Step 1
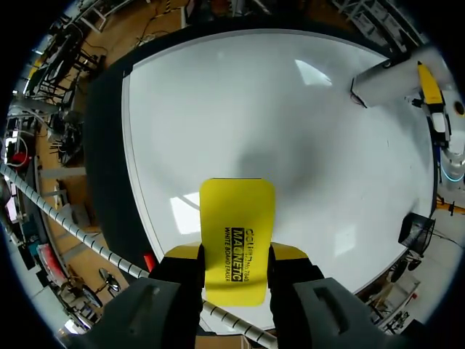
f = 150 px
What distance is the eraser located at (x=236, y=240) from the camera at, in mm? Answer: 87 millimeters
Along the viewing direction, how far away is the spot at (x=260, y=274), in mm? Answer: 88 millimeters
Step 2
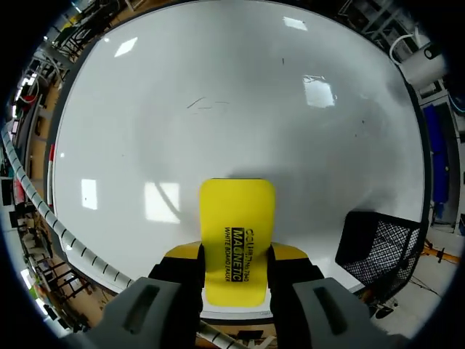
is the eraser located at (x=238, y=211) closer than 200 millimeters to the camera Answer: Yes
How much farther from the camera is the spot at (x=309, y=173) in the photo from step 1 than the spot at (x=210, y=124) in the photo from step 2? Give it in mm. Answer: 38 millimeters
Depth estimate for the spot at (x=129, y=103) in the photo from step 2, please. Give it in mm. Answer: 146 millimeters
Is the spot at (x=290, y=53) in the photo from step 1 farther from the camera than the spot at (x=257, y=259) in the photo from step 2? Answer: Yes
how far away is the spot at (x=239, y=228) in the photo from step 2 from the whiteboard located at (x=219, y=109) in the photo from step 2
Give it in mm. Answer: 118 millimeters
